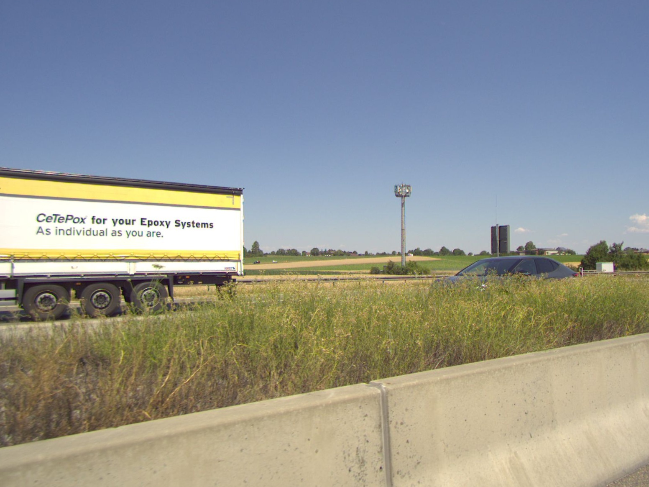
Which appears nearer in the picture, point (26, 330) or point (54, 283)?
point (26, 330)

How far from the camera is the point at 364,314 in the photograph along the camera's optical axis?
11.5 ft

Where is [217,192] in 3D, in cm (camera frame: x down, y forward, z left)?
(-164, 1375, 358)

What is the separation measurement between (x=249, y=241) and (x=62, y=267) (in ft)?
18.2

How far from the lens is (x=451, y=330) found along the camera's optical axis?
3.39 metres

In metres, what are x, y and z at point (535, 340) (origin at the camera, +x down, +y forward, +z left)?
(0.68, 3.01, -1.54)

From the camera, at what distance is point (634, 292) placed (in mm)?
4718

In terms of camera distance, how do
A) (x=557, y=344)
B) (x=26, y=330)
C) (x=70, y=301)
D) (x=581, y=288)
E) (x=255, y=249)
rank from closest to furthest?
(x=70, y=301), (x=557, y=344), (x=581, y=288), (x=26, y=330), (x=255, y=249)

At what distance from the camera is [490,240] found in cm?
3907

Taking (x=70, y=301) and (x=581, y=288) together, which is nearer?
(x=70, y=301)

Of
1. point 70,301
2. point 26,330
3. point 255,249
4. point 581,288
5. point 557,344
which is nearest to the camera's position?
point 70,301

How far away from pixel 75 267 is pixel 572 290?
12.0 meters

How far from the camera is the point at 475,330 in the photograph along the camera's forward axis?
320 cm

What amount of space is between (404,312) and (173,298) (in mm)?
2094

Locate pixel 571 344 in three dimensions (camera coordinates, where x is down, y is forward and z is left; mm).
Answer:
(728, 3088, -1861)

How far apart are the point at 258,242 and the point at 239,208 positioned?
128 centimetres

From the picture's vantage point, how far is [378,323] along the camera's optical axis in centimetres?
353

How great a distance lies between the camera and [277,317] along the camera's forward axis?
3158mm

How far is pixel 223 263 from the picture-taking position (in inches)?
541

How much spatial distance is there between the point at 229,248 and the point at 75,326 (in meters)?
5.47

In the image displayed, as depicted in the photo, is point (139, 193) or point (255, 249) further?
point (255, 249)

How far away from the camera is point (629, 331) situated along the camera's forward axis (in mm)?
3705

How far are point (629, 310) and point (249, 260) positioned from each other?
11.4 m
